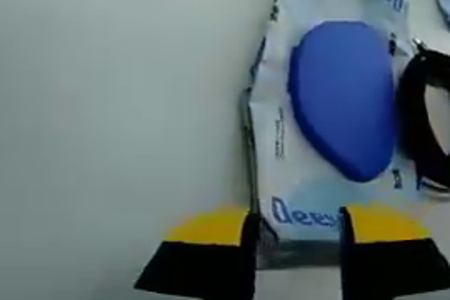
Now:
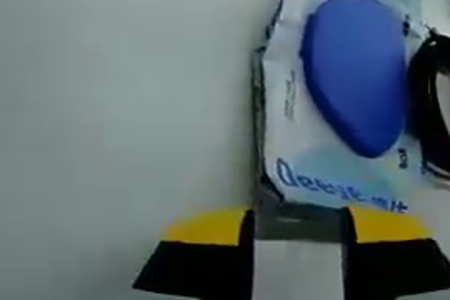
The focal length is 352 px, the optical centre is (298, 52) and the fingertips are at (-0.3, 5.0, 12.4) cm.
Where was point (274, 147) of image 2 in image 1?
[267, 186]
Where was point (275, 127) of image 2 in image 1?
[267, 167]
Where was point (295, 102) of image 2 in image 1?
[285, 140]
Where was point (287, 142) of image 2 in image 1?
[279, 180]
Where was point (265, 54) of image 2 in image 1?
[252, 95]
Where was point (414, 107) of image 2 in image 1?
[405, 126]
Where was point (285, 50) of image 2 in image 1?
[272, 89]
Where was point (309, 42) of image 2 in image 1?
[295, 75]
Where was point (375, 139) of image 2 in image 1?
[368, 163]
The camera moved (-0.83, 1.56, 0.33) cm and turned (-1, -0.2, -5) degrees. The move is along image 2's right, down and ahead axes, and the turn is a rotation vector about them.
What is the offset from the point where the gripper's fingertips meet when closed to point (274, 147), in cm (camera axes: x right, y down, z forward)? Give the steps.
In image 1: (267, 186)
Lens distortion: too large to triangulate
Depth by eye: about 14.7 cm
Right of the camera: about -1.1 cm
Down from the camera: about 4.1 cm
Offset = (right, down, depth) - fingertips = (-1.1, 4.1, 14.7) - (-0.3, 5.0, 12.4) = (-0.8, -0.9, 2.3) cm
If I closed now, would that point be between the fingertips? no
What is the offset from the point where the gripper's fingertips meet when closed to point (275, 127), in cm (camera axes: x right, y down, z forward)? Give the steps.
In image 1: (267, 167)
Lens distortion: too large to triangulate
Depth by eye: about 15.5 cm
Right of the camera = (x - centre x) * depth / focal length = (275 - 298) * 15.5 / 352 = -1.0 cm
Down from the camera = (y - centre y) * depth / focal length = (127 - 52) * 15.5 / 352 = 3.3 cm
Offset = (right, down, depth) - fingertips = (-1.0, 3.3, 15.5) - (-0.3, 5.0, 12.4) = (-0.7, -1.7, 3.1) cm
If I closed now, would that point be between the fingertips? no
